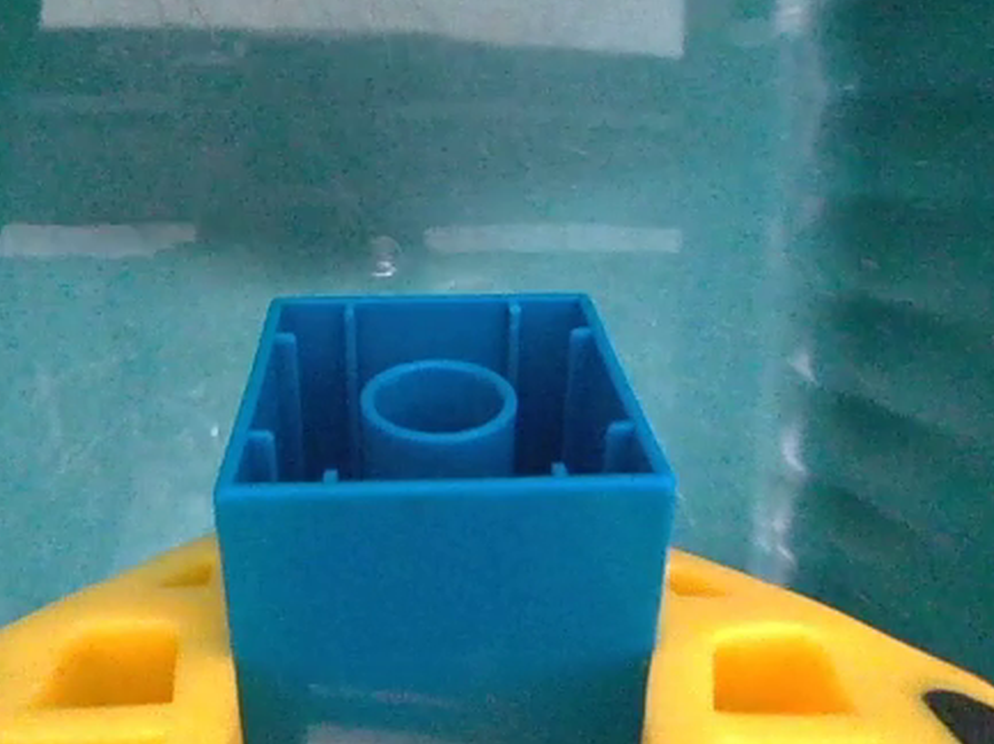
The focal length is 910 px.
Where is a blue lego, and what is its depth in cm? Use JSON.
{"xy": [446, 483], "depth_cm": 6.0}
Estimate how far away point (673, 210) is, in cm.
14.0
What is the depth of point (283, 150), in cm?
13.0
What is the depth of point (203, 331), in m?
0.132
